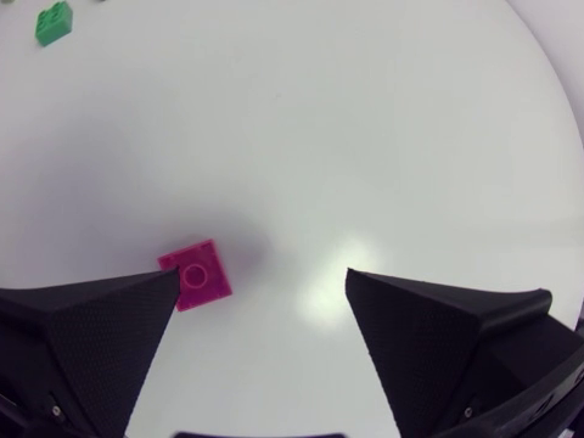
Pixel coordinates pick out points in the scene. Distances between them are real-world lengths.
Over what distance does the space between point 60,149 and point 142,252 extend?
0.324 feet

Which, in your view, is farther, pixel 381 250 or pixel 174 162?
pixel 381 250

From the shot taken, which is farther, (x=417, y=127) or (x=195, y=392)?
(x=417, y=127)

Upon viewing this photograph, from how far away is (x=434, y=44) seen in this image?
21.5 cm

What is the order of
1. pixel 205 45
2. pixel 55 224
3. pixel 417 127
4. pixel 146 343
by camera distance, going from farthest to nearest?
pixel 417 127 > pixel 205 45 > pixel 55 224 > pixel 146 343

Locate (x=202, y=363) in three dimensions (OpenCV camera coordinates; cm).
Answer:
(-5.6, 9.5, 15.7)

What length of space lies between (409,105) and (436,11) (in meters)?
0.168

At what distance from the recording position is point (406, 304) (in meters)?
0.069

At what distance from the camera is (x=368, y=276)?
9.2cm

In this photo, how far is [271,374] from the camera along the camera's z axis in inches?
6.55

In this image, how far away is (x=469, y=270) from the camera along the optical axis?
206 mm

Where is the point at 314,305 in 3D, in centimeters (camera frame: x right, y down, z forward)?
(1.5, 5.7, 17.4)

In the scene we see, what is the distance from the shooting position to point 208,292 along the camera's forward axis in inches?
5.61

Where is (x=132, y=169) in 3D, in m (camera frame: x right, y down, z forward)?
(-0.100, -0.030, 0.151)

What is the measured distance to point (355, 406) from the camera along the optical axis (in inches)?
7.07

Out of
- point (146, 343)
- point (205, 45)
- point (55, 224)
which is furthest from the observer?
point (205, 45)

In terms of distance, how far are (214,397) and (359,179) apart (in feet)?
0.593

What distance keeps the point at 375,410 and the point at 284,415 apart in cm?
7.8

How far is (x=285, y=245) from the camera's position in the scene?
0.171 m

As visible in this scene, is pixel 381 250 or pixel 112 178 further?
pixel 381 250

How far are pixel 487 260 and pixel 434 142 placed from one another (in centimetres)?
12.2

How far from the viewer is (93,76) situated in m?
0.144

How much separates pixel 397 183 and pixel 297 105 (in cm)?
9.0
